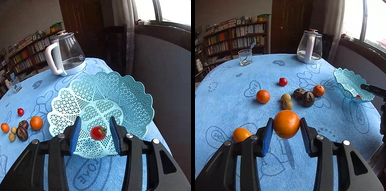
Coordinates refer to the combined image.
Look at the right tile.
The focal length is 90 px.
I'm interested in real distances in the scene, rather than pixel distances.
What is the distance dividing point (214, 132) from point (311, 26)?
1.92m

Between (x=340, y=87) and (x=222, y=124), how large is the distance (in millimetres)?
380

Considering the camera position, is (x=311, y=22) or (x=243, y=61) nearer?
(x=243, y=61)

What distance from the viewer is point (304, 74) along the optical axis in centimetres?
38.0

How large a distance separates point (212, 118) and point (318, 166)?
0.27m

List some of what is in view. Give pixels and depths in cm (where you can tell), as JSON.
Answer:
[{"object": "kettle", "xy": [310, 46], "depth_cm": 37.9}, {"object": "blue desk", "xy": [317, 161]}, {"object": "mandarin", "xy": [263, 96], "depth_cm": 22.9}, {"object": "large orange", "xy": [286, 124], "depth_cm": 10.3}, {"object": "drinking glass", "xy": [245, 57]}, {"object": "smaller orange", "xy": [241, 134], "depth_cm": 14.4}]

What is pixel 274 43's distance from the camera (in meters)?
1.74

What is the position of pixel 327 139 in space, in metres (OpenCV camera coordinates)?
(0.034, 0.040, 0.072)

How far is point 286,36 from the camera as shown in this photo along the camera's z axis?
1.66m

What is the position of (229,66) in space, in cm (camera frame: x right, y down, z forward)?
(-33.9, -16.7, 40.0)

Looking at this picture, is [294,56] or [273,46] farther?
[273,46]

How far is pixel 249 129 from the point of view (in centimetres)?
18.3

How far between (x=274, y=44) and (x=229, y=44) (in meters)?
1.04

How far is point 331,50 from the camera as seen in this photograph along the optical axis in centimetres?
104.9

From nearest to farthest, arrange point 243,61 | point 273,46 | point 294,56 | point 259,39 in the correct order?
point 243,61
point 294,56
point 259,39
point 273,46

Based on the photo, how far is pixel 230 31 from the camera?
118.9 centimetres

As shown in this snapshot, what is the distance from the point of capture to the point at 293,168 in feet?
0.43

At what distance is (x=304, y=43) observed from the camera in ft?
1.52
